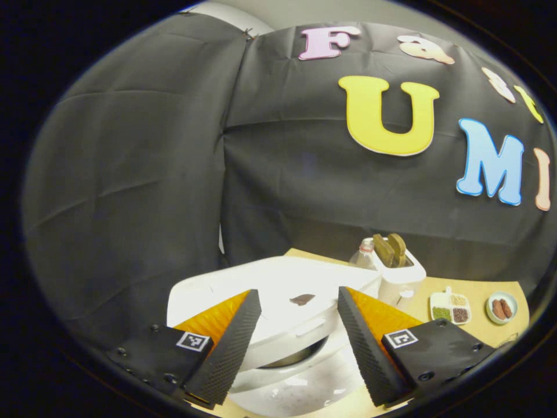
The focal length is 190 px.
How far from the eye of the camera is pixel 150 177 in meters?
0.536

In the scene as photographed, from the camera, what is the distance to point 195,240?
2.504 feet

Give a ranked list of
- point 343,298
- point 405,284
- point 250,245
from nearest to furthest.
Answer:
1. point 343,298
2. point 405,284
3. point 250,245

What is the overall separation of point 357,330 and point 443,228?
2.168 ft

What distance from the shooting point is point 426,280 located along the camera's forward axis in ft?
1.607

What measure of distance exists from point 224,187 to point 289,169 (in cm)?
33.5

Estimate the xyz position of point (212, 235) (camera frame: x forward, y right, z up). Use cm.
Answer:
(84.6, -32.2, -14.2)

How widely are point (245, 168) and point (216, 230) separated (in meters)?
0.369

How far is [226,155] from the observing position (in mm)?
784

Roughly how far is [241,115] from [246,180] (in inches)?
13.16

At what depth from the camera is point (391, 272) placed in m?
0.361

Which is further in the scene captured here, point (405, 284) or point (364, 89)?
point (364, 89)

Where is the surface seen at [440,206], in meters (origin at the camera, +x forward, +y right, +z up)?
(0.454, 0.547, 0.014)

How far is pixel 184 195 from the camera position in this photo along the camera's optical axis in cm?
68.5

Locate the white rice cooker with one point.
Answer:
(297, 360)

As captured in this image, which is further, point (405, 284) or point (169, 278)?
point (169, 278)

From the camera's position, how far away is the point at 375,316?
84 millimetres

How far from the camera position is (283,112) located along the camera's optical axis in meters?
0.622
